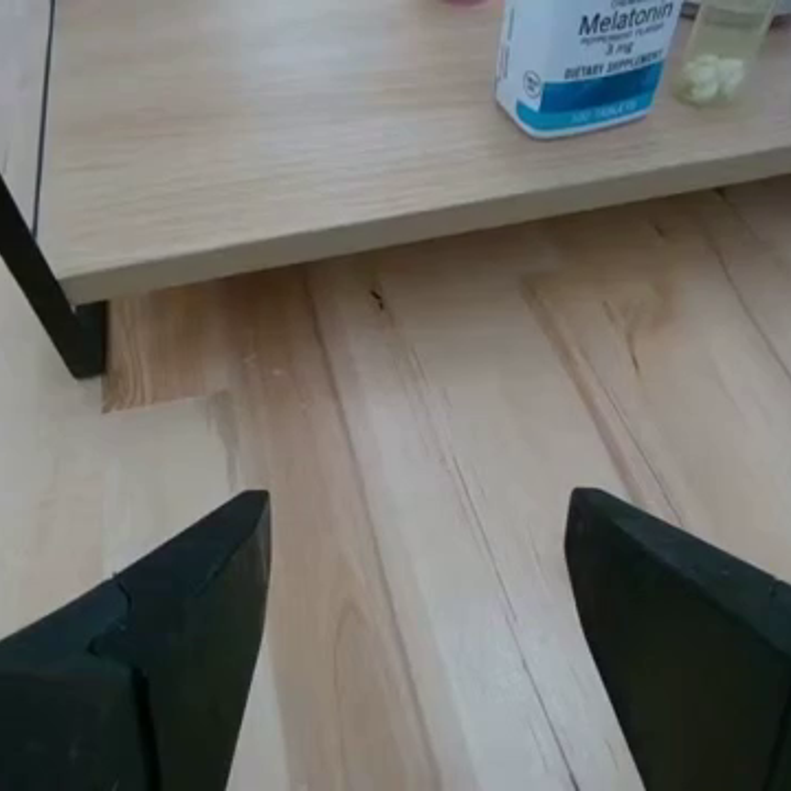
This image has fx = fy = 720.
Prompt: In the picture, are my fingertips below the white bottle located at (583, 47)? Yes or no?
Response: Yes

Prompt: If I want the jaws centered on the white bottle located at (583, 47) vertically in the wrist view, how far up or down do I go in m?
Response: 0.08 meters up

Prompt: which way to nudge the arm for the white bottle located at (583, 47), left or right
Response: Right

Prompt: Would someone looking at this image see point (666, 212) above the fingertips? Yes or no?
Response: Yes

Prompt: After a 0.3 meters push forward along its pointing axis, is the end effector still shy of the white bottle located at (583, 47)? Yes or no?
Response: No

